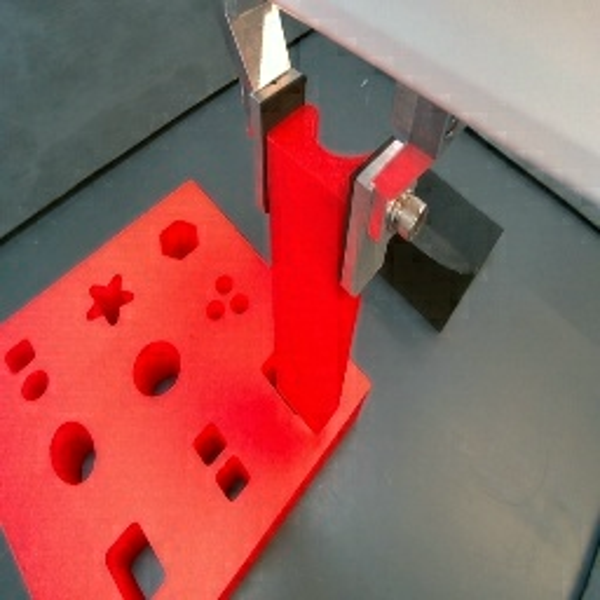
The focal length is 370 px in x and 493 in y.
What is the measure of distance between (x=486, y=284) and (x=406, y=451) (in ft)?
0.565

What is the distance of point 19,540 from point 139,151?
329 mm

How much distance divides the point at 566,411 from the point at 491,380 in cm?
6.8

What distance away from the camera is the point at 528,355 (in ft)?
1.161

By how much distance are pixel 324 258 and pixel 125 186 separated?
0.356 m

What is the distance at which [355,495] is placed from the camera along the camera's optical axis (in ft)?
0.962

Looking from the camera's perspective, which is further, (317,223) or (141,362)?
(141,362)

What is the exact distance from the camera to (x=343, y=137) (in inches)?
18.52

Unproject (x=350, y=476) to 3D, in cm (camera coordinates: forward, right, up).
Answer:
(29.9, 4.7, -10.7)

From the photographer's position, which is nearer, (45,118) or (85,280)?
(85,280)

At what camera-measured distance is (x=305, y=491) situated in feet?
0.960

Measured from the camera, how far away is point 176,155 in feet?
1.448

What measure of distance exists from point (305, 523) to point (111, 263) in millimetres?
227

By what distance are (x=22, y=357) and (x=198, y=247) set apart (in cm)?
15.1

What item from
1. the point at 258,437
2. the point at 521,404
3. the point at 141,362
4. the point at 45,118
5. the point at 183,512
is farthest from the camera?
the point at 45,118

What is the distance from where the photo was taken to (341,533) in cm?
28.1

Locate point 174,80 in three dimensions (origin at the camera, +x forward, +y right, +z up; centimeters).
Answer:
(45.4, -14.7, 20.7)

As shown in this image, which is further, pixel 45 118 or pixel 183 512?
pixel 45 118

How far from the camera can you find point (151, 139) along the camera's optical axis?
17.74 inches

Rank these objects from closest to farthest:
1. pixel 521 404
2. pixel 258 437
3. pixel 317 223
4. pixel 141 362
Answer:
pixel 317 223 < pixel 258 437 < pixel 141 362 < pixel 521 404

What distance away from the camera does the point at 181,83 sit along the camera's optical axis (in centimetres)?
45.9

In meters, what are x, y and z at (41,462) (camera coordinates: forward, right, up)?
(0.244, -0.169, -0.081)

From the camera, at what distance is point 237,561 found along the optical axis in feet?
0.745
